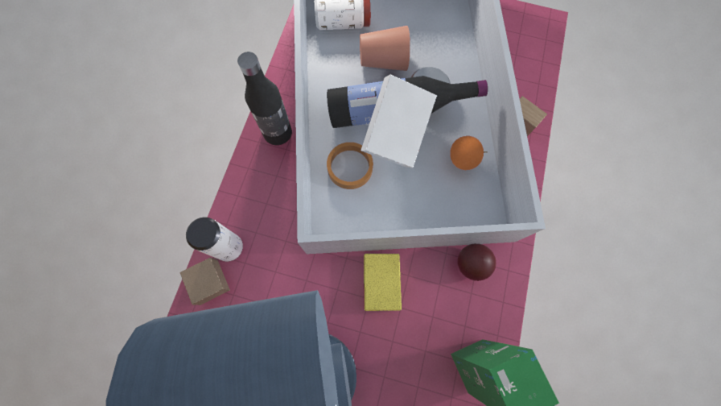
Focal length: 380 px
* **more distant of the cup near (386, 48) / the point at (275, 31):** the point at (275, 31)
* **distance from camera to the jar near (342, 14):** 797 millimetres
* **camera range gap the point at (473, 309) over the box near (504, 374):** 212 millimetres
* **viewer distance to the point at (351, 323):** 677 millimetres
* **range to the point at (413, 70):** 825 millimetres
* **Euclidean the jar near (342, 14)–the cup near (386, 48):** 136 millimetres
